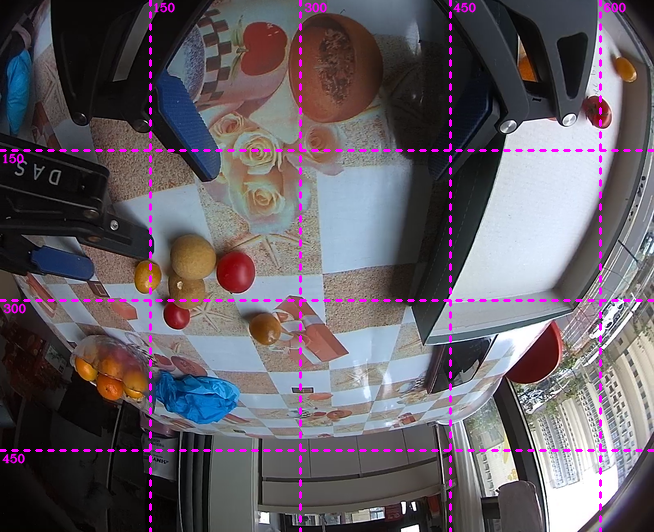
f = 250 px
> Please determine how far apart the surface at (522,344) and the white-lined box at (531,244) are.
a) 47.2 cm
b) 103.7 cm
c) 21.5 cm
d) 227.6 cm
c) 21.5 cm
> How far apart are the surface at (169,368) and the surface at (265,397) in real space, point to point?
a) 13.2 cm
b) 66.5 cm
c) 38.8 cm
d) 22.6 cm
a) 13.2 cm
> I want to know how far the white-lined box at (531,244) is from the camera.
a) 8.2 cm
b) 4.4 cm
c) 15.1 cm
c) 15.1 cm
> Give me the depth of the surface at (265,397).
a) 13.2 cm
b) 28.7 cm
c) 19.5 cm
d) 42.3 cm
b) 28.7 cm
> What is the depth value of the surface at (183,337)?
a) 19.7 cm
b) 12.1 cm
a) 19.7 cm
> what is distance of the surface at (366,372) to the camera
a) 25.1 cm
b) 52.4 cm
a) 25.1 cm
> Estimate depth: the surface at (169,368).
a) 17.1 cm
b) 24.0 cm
b) 24.0 cm
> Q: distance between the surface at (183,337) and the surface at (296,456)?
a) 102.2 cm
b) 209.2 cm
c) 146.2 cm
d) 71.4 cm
c) 146.2 cm
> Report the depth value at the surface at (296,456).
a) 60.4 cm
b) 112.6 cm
b) 112.6 cm
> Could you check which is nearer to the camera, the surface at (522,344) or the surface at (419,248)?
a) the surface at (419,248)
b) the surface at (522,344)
a) the surface at (419,248)
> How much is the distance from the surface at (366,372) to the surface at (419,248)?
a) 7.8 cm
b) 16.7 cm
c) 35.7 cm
b) 16.7 cm
